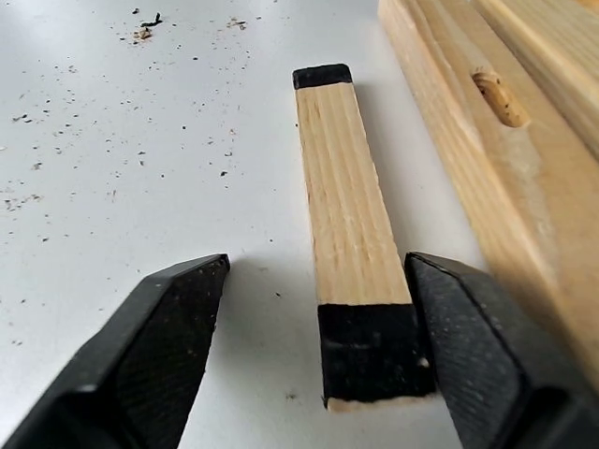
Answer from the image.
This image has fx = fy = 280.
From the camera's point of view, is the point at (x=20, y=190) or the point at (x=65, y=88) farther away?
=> Of the two, the point at (x=65, y=88) and the point at (x=20, y=190), the farther is the point at (x=65, y=88).
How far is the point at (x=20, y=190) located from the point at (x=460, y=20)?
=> The distance separating the point at (x=20, y=190) and the point at (x=460, y=20) is roughly 217 millimeters.
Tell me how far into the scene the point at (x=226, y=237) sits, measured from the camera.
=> Along the camera's viewing axis, the point at (x=226, y=237) is 110 millimeters out.
